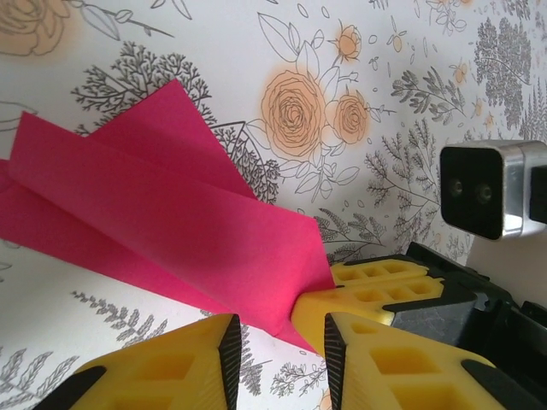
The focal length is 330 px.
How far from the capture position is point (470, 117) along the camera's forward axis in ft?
0.921

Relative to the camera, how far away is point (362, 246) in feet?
0.655

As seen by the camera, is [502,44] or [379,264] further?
[502,44]

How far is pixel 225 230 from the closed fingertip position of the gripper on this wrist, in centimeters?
3.8

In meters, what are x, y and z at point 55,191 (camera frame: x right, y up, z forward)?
(-0.061, 0.004, 0.090)

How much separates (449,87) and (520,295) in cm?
16.9

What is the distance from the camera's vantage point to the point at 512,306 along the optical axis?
14.6cm

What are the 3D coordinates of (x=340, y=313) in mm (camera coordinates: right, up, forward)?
(17, -28, 87)

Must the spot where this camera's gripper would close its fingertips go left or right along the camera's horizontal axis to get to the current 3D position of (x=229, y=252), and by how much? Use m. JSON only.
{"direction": "left", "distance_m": 0.018}

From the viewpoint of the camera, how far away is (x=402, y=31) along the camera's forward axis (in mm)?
206

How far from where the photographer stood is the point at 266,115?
14.5 centimetres

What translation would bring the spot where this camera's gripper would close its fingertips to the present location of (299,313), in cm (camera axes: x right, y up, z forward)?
(0.8, -1.1, 4.5)

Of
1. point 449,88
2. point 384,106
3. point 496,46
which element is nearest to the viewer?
point 384,106

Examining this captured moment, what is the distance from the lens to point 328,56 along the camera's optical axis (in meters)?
0.166

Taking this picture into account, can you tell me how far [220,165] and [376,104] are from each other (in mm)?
113

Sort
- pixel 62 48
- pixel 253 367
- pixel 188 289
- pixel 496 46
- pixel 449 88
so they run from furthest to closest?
pixel 496 46 → pixel 449 88 → pixel 253 367 → pixel 188 289 → pixel 62 48

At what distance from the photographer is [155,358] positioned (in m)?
0.069

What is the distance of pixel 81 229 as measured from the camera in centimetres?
10.3

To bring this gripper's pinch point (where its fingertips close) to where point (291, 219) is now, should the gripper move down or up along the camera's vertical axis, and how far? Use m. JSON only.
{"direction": "up", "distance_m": 0.029}

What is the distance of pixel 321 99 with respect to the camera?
166 millimetres

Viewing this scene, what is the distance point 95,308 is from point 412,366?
9.7cm

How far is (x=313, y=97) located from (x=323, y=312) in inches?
3.92

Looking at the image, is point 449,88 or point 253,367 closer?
point 253,367

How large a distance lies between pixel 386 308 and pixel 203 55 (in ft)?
0.386

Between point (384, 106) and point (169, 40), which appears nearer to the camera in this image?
point (169, 40)

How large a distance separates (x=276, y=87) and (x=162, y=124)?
0.188ft

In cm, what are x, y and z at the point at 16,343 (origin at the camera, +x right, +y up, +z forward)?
(-7.6, -4.0, 9.6)
